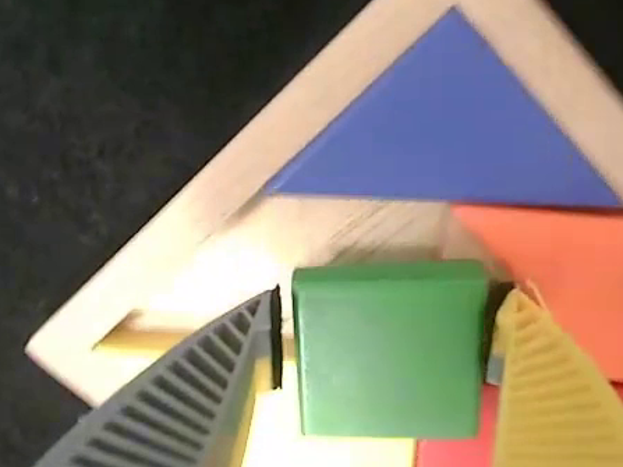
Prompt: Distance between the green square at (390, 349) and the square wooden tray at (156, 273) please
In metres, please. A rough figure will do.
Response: About 0.05 m

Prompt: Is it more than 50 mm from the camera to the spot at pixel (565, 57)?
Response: Yes

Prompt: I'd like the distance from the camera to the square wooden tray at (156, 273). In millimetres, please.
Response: About 127 mm

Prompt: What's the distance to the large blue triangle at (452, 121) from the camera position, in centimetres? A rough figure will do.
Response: About 11 cm

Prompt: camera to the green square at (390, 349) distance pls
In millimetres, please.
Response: About 119 mm

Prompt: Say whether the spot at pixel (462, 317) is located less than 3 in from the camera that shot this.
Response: No

